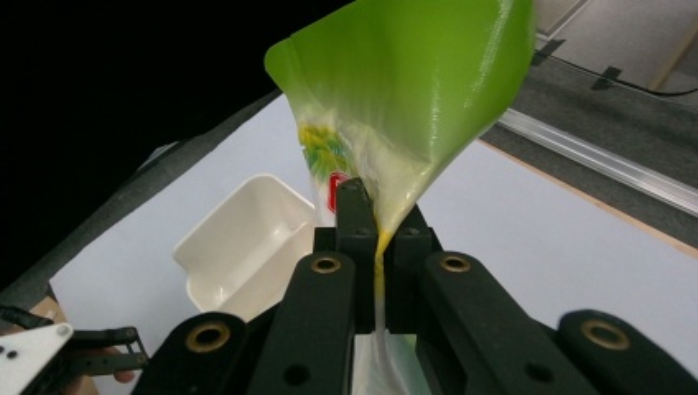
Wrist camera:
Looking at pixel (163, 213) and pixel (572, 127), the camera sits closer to pixel (163, 213).
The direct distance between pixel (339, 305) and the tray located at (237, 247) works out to thirty-five centimetres.
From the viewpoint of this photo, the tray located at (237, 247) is thirty-nine centimetres away.
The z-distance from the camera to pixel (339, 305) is six centimetres.
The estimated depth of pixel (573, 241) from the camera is thirty-seven centimetres.
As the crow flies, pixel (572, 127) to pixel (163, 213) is one hundred thirty-seven centimetres.
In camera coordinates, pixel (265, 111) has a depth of fifty-six centimetres.
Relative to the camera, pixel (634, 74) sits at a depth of one hundred thirty-seven centimetres.
